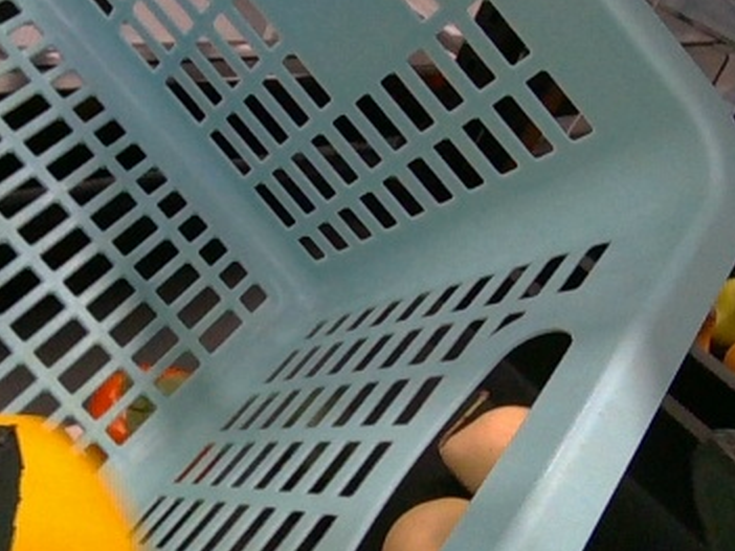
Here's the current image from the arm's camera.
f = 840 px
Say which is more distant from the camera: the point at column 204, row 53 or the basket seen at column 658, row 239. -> The point at column 204, row 53.
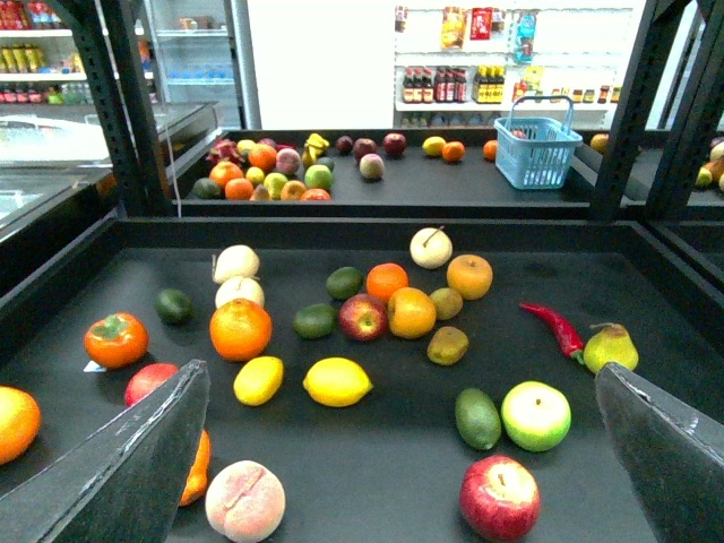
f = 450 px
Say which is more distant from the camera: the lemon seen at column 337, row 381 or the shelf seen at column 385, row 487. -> The lemon.
